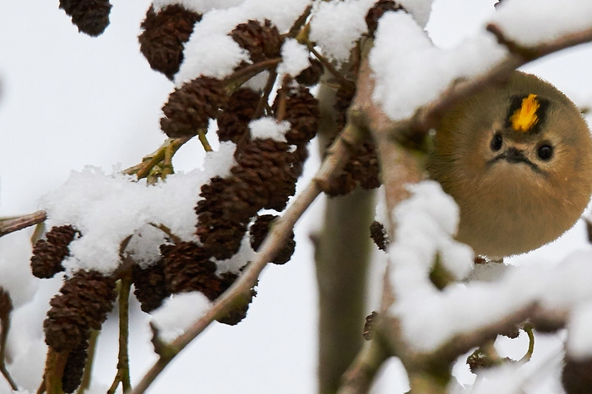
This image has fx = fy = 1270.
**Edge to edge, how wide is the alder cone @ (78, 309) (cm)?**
1.1

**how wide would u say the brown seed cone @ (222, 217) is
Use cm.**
1.2

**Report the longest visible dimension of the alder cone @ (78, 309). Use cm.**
1.9

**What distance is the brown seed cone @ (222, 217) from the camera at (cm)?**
26.1

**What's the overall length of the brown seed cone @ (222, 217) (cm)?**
1.7

